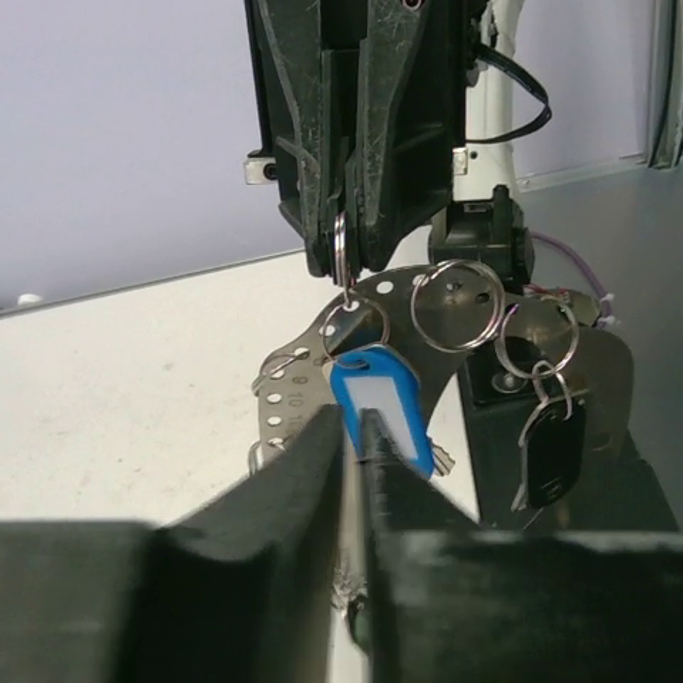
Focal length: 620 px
Q1. how far is the blue-capped key seen at (373,383) off the gripper centerline, left or right?
A1. 0.2 in to the right

Q2. Along the approach direction, how far is the blue-capped key seen at (373,383) past the fingertips?
A2. 0.3 in

